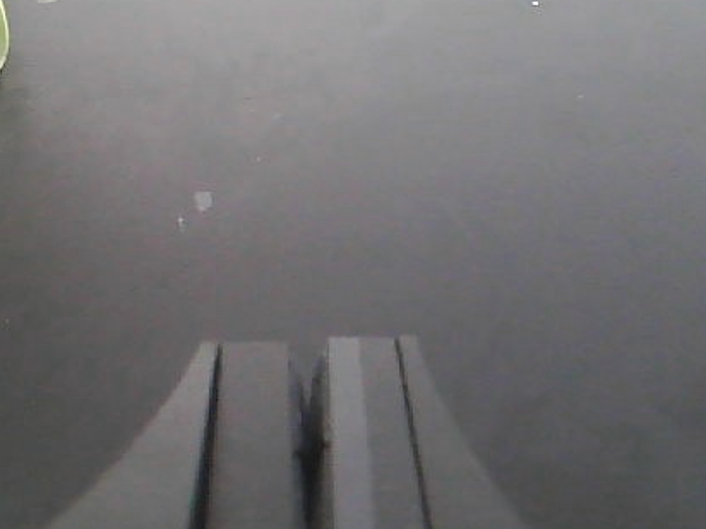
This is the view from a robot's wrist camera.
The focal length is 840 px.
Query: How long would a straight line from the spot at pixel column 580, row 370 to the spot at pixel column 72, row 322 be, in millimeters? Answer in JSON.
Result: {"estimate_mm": 184}
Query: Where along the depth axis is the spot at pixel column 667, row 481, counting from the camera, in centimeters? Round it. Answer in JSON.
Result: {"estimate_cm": 27}
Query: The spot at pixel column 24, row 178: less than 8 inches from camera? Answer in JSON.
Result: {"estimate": false}
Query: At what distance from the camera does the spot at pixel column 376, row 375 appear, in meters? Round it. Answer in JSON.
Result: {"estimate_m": 0.11}
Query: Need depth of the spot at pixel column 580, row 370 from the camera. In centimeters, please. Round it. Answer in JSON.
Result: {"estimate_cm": 30}
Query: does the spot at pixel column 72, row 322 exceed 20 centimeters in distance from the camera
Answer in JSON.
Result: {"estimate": true}
